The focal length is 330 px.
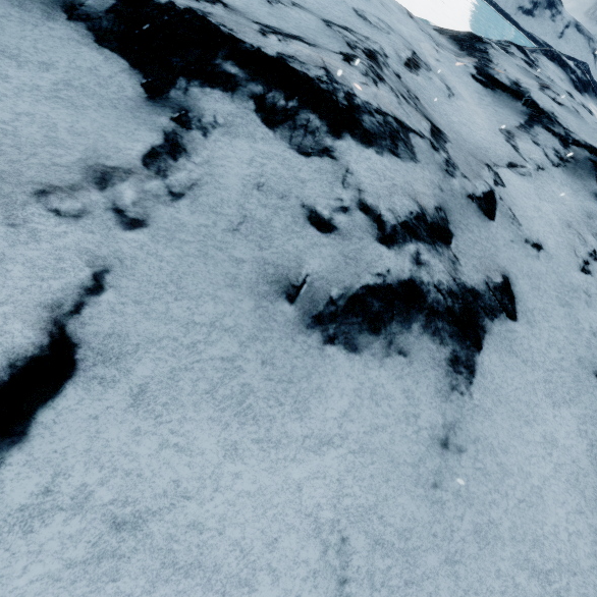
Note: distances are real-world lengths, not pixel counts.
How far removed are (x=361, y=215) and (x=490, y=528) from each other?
2425mm

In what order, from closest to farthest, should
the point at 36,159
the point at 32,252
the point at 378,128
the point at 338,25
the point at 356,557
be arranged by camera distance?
the point at 32,252 → the point at 356,557 → the point at 36,159 → the point at 378,128 → the point at 338,25

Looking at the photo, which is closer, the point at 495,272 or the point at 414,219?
the point at 414,219

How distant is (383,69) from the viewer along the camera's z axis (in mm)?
4635

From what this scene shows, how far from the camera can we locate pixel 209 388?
68.8 inches

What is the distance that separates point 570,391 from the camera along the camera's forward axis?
11.1ft

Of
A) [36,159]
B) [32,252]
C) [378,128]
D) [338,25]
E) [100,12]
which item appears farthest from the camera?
[338,25]

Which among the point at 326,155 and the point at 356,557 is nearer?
the point at 356,557

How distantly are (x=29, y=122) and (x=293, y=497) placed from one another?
2.72 metres

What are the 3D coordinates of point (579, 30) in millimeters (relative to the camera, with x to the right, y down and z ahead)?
(25061, -24030, 29350)

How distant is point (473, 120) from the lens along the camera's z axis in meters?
6.25

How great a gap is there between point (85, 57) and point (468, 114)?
650 cm

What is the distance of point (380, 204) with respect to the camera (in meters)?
2.95

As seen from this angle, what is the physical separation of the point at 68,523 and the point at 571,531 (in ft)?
10.9

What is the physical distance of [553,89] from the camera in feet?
29.8

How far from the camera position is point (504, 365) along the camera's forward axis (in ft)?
10.2

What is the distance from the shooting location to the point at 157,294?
71.0 inches

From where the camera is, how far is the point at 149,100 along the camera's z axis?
2440 millimetres

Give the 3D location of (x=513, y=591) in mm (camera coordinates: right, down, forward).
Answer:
(1332, 1813, 2071)

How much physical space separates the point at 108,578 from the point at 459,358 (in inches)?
106

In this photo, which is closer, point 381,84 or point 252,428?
point 252,428

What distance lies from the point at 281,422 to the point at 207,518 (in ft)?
1.87

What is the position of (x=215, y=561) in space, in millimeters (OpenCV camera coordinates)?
(-368, 1161, 1447)
